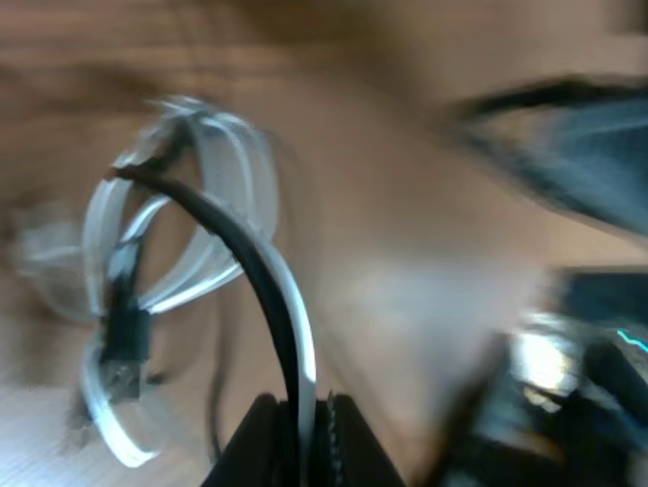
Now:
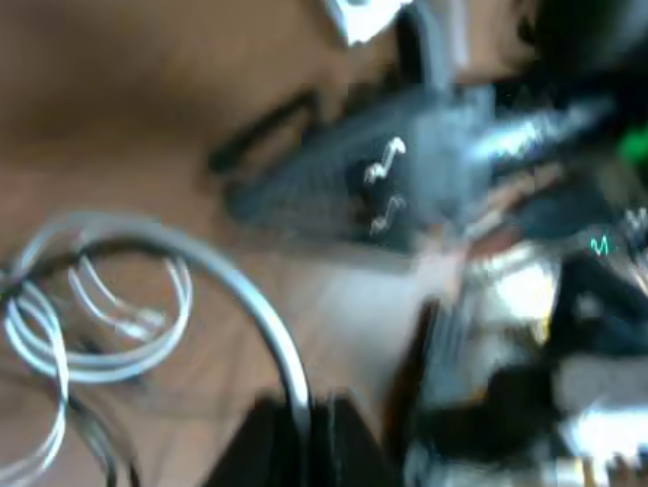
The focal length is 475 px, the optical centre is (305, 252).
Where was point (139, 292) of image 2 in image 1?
[292, 227]
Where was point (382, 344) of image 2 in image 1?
[453, 360]
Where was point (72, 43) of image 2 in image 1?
out of view
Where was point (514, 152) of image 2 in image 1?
out of view
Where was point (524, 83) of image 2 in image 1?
moved
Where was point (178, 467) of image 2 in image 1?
hidden
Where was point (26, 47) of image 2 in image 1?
out of view
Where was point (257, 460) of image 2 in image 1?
on the gripper
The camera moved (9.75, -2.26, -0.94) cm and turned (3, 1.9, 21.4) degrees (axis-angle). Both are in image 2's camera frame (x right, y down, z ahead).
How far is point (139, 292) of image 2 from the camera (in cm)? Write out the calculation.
Match in image 1: (292, 227)
Lens distortion: small
Corrected for the turn = (292, 227) rotated by (-3, -1.9, -21.4) degrees = (273, 261)
Disparity in x = 273 - 139 = 134 px
Pixels from centre = 273 - 305 = -32 px
Depth = (focal length · move right - pixels from centre · move ahead) / disparity = (475 · 9.75 - (-32) · (-0.94)) / 134 = (4631.25 - 30.08) / 134 = 4601.17 / 134 = 34.3 cm
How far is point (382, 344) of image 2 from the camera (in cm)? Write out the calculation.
Match in image 1: (453, 360)
Lens distortion: small
Corrected for the turn = (453, 360) rotated by (-3, -1.9, -21.4) degrees = (471, 326)
Disparity in x = 471 - 382 = 89 px
Pixels from centre = 471 - 305 = 166 px
Depth = (focal length · move right - pixels from centre · move ahead) / disparity = (475 · 9.75 - 166 · (-0.94)) / 89 = (4631.25 - (-156.04)) / 89 = 4787.29 / 89 = 53.8 cm
